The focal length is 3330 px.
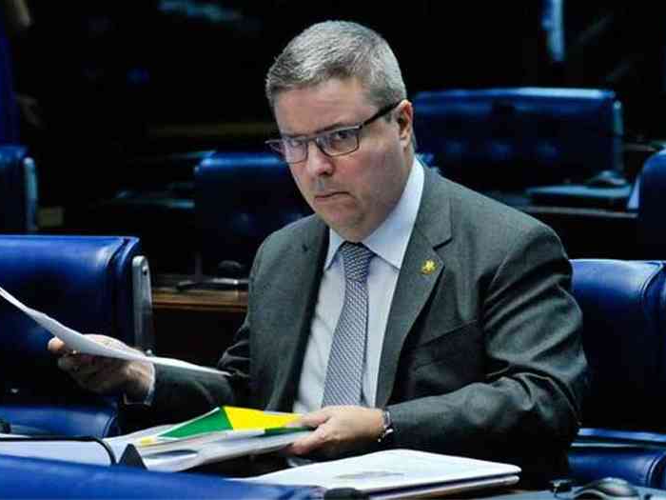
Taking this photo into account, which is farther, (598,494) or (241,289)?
(241,289)

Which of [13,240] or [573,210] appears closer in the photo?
[13,240]

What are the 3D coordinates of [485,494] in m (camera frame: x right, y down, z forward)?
(0.21, 0.34, 4.65)

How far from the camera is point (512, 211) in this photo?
6019mm

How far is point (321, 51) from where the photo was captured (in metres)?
5.83

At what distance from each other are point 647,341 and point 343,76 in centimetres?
104

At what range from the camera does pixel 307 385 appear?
6.10 metres

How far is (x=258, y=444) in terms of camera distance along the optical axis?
4941mm

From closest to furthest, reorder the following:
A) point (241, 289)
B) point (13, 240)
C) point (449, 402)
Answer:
point (449, 402), point (13, 240), point (241, 289)

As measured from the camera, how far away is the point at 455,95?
13765 mm

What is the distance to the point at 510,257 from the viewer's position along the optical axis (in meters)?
5.81

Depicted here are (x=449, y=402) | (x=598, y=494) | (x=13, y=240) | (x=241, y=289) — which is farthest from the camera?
(x=241, y=289)

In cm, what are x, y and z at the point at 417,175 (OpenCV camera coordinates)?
(16, -14, 620)

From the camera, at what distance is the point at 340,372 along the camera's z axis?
596 cm

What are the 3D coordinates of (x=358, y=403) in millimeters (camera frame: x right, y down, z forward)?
(45, 272, 5902)

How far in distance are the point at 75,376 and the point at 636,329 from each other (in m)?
1.32

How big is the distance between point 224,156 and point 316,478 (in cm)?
691

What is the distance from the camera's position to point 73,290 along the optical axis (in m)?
6.95

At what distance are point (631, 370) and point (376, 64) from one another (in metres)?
1.05

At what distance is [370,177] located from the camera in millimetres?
5918

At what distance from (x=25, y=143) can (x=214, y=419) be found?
1351cm

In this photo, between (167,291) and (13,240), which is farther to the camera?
(167,291)

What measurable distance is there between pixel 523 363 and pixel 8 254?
1.83 meters
